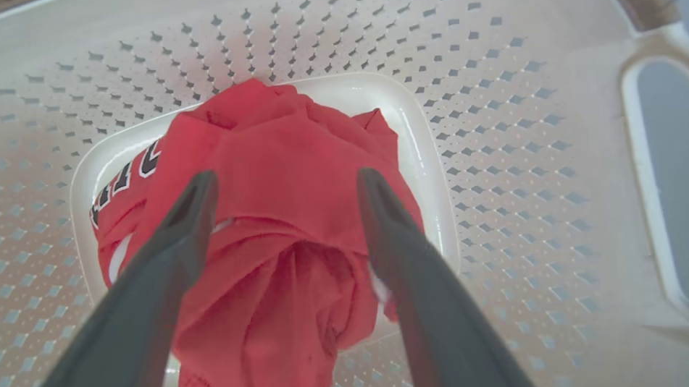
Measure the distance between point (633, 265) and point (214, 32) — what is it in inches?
8.49

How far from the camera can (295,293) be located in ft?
0.462

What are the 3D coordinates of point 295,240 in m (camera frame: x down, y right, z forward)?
(0.018, -0.019, 0.134)

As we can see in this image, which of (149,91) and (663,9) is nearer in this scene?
(663,9)

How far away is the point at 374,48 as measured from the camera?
0.644 feet

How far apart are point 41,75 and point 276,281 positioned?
12.6 centimetres

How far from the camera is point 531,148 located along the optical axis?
21.4cm

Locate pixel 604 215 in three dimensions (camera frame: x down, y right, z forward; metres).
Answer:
(0.010, 0.123, 0.187)

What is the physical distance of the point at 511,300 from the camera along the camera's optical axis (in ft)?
0.827

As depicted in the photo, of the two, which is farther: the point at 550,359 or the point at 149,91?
the point at 550,359

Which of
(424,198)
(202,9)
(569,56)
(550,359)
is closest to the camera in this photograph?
(202,9)

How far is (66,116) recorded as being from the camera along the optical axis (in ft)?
0.506

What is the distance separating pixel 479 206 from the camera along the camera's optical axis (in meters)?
0.268

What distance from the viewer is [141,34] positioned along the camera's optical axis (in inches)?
4.92

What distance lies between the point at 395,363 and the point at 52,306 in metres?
0.212

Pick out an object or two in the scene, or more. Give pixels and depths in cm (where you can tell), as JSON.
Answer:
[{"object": "clothes", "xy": [282, 146]}, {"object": "perforated basket", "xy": [340, 24], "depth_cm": 16.4}]

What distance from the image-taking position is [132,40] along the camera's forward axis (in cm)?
12.6

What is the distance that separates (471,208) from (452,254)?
0.132 feet
